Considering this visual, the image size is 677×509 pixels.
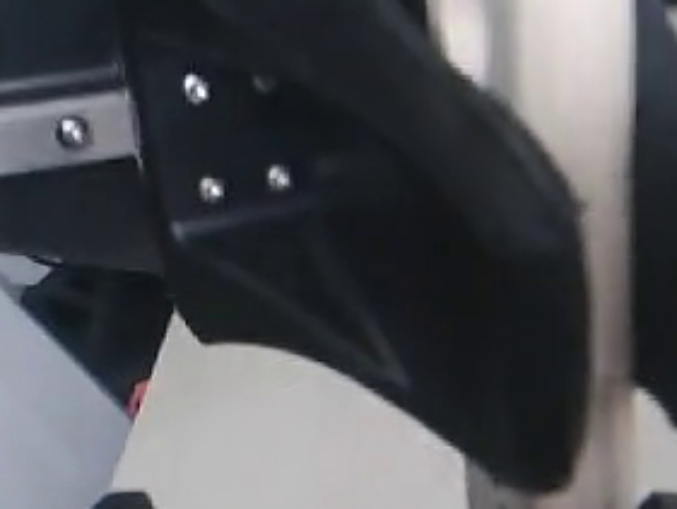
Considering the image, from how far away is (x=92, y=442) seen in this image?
1.426 metres

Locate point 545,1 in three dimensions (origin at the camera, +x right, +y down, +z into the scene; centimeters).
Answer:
(1.5, -1.8, 8.5)

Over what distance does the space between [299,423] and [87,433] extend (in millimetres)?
706

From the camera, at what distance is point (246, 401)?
0.825 m

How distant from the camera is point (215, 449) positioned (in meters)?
0.786

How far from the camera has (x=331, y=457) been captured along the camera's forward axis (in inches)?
28.69

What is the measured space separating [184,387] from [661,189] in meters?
0.803

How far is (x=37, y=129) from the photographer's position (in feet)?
0.486

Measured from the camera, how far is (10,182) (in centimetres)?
15.2

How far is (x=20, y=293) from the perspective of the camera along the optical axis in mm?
1337

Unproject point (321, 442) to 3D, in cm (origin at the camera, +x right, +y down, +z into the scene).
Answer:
(-1.0, 11.8, 74.5)

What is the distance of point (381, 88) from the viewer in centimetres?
9.9

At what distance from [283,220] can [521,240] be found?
1.88 inches

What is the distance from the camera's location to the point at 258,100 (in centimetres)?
12.8

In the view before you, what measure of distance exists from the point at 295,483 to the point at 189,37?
0.614m

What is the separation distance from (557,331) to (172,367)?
83.9 centimetres

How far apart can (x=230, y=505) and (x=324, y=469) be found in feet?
0.199

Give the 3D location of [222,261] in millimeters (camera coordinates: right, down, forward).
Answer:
(-13, 1, 132)
